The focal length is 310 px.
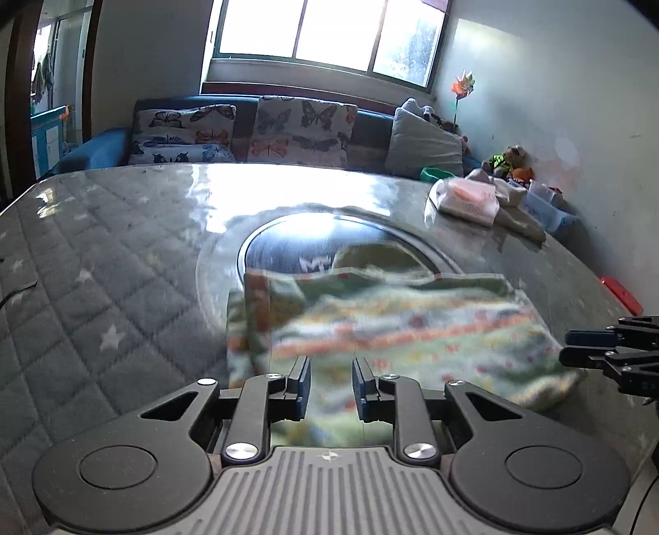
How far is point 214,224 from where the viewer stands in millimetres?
350

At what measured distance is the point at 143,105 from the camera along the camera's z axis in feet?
4.405

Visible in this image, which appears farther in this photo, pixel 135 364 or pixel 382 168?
pixel 382 168

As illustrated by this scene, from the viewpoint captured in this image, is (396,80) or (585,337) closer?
(585,337)

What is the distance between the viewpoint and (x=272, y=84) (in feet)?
6.006

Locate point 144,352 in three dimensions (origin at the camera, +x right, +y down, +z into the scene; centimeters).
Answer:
(-13.6, 4.6, 18.9)

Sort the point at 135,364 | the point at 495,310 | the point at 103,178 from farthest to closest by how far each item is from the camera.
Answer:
1. the point at 103,178
2. the point at 495,310
3. the point at 135,364

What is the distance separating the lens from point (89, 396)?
0.485ft

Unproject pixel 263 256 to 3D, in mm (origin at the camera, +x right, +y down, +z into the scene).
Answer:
(-72, -35, 317)

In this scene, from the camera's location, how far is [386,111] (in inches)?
86.66

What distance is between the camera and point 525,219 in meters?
0.580

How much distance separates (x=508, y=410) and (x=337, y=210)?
0.404 meters

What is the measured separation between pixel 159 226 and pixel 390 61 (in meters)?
2.983

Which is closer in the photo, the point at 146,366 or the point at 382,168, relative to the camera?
the point at 146,366

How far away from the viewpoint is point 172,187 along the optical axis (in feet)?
1.371

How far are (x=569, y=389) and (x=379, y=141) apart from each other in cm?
201.1

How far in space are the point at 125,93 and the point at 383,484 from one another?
220.6cm

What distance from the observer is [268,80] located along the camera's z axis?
2029 millimetres

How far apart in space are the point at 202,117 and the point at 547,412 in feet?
6.135

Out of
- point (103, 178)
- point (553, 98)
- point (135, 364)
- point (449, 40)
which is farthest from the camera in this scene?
point (449, 40)

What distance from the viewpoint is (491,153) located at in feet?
6.471

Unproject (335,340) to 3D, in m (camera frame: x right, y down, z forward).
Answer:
(0.003, 0.036, 0.214)

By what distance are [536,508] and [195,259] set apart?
1.032 ft
